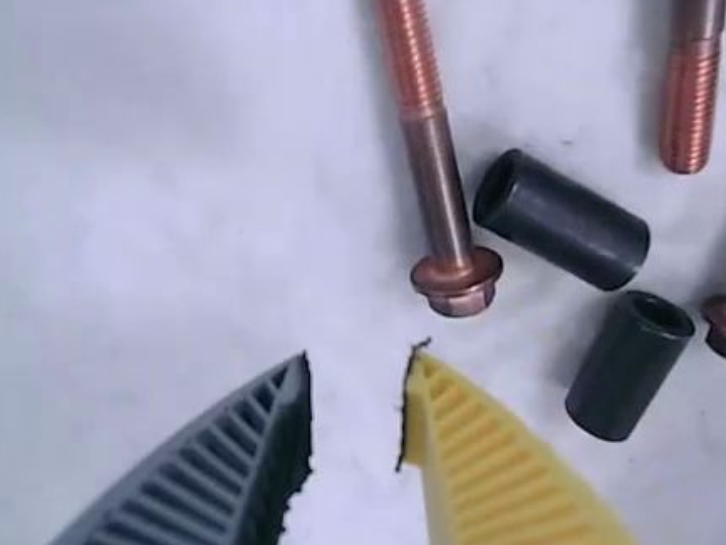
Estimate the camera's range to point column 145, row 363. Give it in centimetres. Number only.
18.9
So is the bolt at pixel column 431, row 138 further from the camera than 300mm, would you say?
no
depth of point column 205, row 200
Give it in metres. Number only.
0.168
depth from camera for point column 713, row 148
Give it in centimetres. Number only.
16.1
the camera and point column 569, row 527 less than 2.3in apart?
no
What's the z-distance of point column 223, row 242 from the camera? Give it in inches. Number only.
6.8
